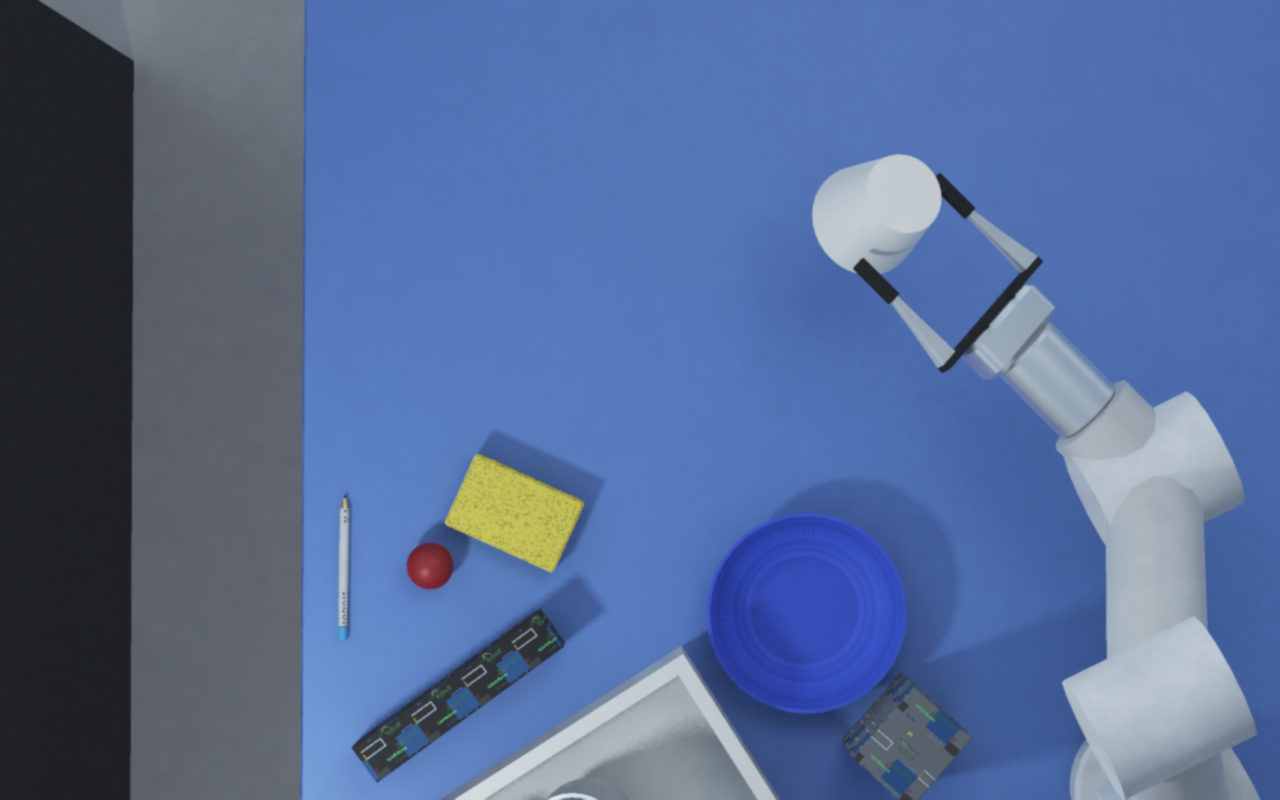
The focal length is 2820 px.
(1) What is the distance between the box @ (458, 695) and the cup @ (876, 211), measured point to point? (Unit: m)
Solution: 0.55
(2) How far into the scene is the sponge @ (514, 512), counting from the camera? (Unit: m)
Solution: 2.36
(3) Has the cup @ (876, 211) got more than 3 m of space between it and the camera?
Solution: nope
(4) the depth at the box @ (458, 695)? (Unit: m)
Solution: 2.34
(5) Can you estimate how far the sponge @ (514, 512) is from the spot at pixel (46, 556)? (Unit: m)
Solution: 0.68
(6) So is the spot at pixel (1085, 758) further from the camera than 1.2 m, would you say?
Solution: yep
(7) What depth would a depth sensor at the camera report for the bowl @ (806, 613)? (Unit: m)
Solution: 2.39
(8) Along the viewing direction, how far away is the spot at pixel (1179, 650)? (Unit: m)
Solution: 2.01
